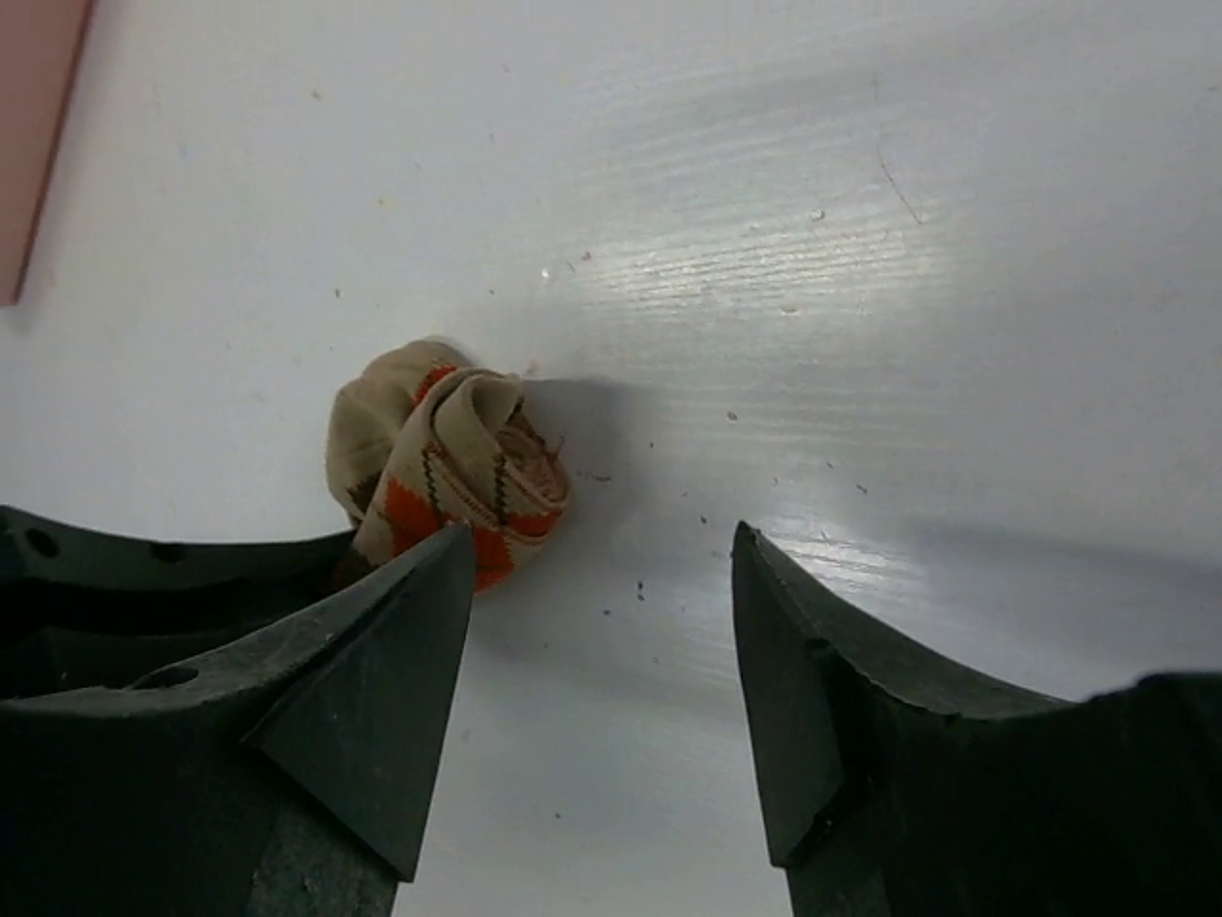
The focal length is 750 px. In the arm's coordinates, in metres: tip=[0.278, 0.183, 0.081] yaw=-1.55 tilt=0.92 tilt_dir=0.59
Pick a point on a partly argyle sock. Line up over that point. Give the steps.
Partly argyle sock: pixel (434, 444)
Spot straight below the gripper: (758, 493)
Offset right in the image ≈ -0.072 m
Offset up in the image ≈ 0.013 m
Image right, in the arm's axes = (cos(yaw), sin(yaw)) = (cos(-1.55), sin(-1.55)) = (0.021, -1.000)
Image up, in the arm's axes = (-sin(yaw), cos(yaw)) = (1.000, 0.021)
Move = offset right * image right + offset up * image up = -0.072 * (0.021, -1.000) + 0.013 * (1.000, 0.021) = (0.011, 0.072) m
Target = tip + move = (0.278, 0.183) + (0.011, 0.072) = (0.289, 0.255) m
Length of the move = sqrt(0.011^2 + 0.072^2) = 0.073 m
Already lined up (within 0.02 m)? 0.073 >= 0.02, so no
